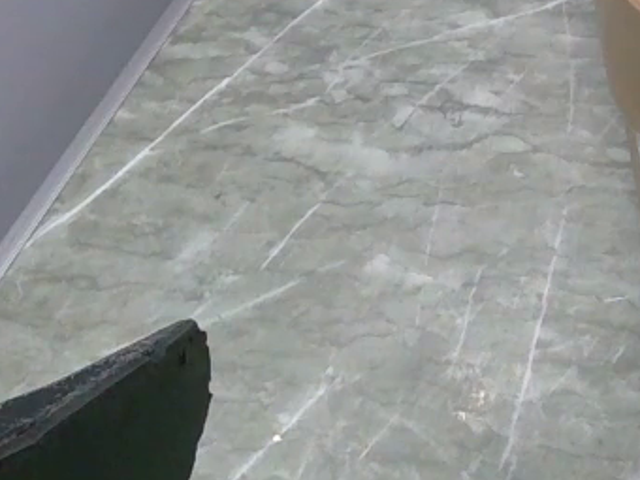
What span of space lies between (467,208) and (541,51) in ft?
0.25

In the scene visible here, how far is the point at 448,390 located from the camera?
24.0 centimetres

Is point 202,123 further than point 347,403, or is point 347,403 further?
point 202,123

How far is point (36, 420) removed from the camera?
0.340 feet

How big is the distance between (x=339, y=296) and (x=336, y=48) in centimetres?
11.5

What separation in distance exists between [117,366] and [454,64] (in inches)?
8.65

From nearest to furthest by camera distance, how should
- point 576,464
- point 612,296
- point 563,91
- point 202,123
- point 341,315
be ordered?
1. point 576,464
2. point 612,296
3. point 341,315
4. point 563,91
5. point 202,123

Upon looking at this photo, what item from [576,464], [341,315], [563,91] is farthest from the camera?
[563,91]

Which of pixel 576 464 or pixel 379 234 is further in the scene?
pixel 379 234

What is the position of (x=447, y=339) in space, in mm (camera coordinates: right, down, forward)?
(40, 31, 249)

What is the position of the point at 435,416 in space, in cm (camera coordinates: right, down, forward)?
(3.4, 5.2, 23.7)

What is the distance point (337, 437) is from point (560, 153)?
0.12 m

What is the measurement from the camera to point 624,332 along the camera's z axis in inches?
9.16

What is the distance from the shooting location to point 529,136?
282mm

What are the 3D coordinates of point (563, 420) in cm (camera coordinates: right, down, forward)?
(7.0, 5.2, 22.5)

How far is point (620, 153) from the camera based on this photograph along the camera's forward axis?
267mm

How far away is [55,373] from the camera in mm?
285

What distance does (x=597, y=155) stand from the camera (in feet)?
0.88

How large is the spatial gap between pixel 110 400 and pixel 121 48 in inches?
11.74

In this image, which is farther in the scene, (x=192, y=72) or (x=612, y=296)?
(x=192, y=72)

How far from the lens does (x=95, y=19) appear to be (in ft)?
1.23

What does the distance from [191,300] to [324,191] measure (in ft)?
0.19

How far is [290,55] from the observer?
1.105ft
